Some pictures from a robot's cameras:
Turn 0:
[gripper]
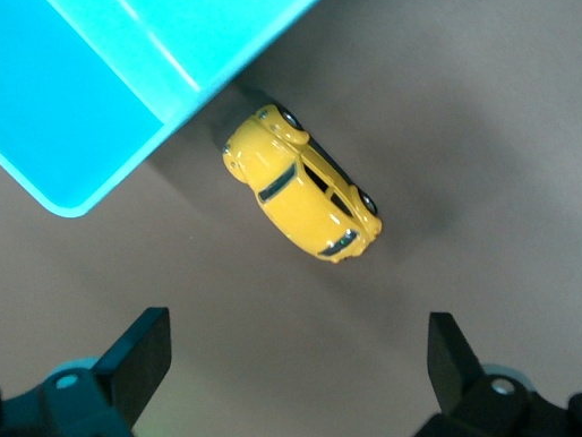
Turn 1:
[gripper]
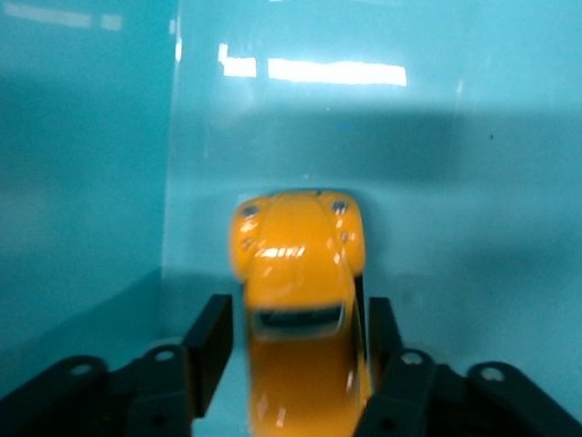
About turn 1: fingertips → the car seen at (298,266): 1.5 inches
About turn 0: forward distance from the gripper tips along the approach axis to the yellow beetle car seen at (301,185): 3.3 inches
